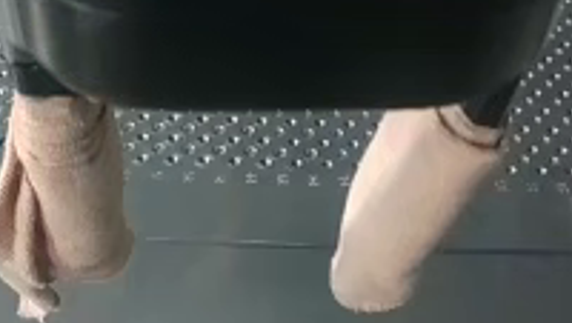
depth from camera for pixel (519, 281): 20.4 inches
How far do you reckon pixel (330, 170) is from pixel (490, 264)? 4.5 inches
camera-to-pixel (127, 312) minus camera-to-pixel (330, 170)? -4.1 inches
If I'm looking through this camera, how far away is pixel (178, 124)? 22.8 inches
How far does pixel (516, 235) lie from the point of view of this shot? 21.5 inches
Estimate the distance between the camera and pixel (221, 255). 19.7 inches
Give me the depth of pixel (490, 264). 20.7 inches
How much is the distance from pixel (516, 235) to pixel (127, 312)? 9.5 inches
